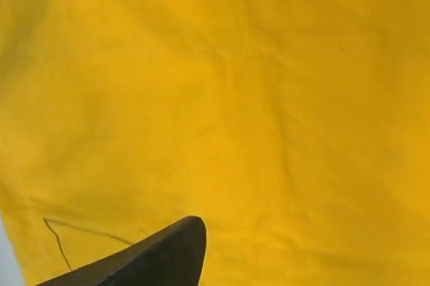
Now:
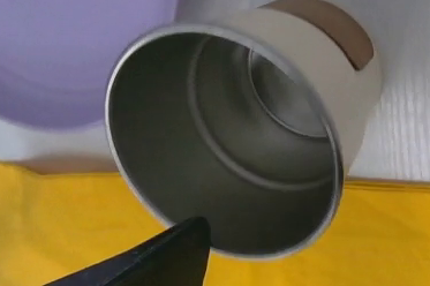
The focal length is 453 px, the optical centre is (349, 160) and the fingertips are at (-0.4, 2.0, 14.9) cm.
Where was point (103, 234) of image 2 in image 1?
[103, 54]
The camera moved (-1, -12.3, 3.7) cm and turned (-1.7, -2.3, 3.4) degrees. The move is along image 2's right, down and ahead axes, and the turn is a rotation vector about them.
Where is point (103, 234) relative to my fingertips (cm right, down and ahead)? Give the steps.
In image 1: (103, 54)
Lens distortion: small
With the camera's turn undone = (103, 54) rotated by (1.7, 2.3, -3.4) degrees = (118, 56)
Disparity in y = 56 − 234 = -178 px
Pixels from centre = 56 − 160 = -104 px
Depth = (focal length × move down − pixels from centre × move ahead) ÷ disparity = (453 × (-12.3) − (-104) × 3.7) ÷ (-178) = (-5571.9 − (-384.8)) ÷ (-178) = -5187.1 ÷ (-178) = 29.1 cm
Right of the camera ≈ -16.0 cm
Down from the camera ≈ 4.8 cm
Offset = (right, down, depth) − fingertips = (-16.0, 4.8, 29.1) − (-0.4, 2.0, 14.9) = (-15.6, 2.8, 14.2) cm
Between the fingers? no
